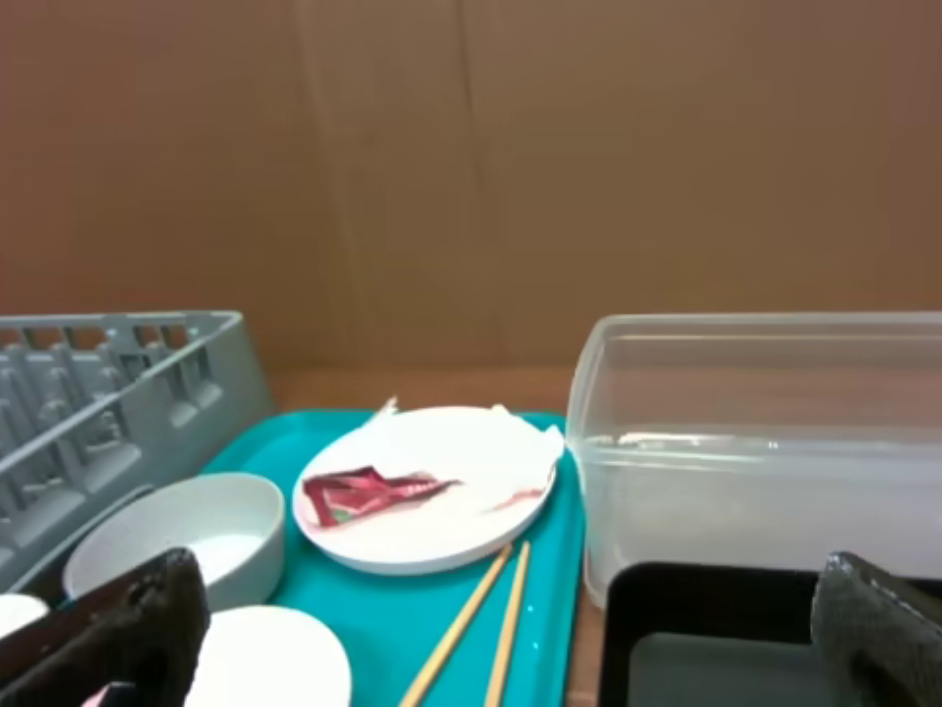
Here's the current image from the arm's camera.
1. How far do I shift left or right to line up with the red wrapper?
left by 108 mm
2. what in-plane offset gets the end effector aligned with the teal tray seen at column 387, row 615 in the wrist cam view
left by 69 mm, then down by 215 mm
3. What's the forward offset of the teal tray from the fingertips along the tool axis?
approx. 193 mm
